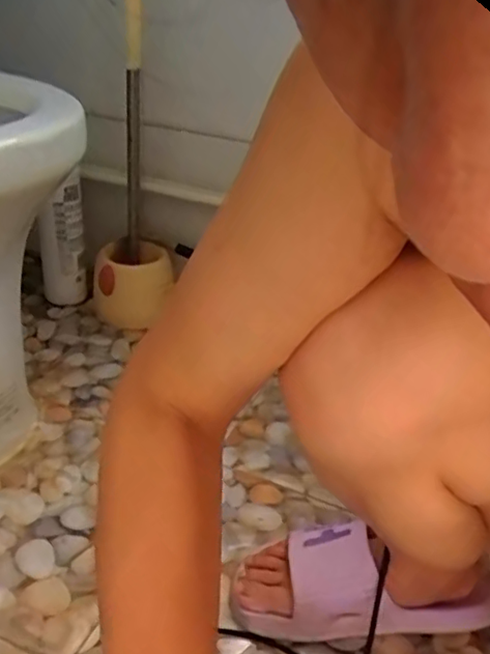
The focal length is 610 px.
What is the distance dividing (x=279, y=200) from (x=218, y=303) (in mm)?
56

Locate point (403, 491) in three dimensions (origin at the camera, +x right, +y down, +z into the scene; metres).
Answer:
(0.077, 0.081, 0.295)

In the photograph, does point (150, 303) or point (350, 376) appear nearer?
point (350, 376)

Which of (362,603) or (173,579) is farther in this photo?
(362,603)

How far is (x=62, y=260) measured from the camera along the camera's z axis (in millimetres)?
1045

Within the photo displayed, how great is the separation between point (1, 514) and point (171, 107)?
2.046 feet

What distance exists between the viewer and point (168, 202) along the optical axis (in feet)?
3.273

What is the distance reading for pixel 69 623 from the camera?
0.550 metres

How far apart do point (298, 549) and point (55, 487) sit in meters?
0.300

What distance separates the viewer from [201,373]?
11.68 inches

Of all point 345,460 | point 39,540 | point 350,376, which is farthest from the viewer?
point 39,540

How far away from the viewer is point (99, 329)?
1022mm

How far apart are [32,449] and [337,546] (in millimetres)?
401

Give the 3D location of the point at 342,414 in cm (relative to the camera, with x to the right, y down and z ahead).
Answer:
(4.3, 3.8, 26.6)

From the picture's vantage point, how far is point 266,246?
0.259m

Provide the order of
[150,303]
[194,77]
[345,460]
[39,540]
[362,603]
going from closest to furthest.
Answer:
[345,460]
[362,603]
[39,540]
[194,77]
[150,303]

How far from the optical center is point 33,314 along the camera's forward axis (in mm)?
1061

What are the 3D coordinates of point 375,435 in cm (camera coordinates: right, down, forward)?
(5.7, 4.8, 26.5)

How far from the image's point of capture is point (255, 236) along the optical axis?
0.853ft

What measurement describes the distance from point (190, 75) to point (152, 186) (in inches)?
6.76

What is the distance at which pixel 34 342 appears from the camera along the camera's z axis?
3.219 ft

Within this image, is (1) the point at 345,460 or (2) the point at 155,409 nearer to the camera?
(1) the point at 345,460

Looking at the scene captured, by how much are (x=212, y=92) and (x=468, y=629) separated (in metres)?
0.806
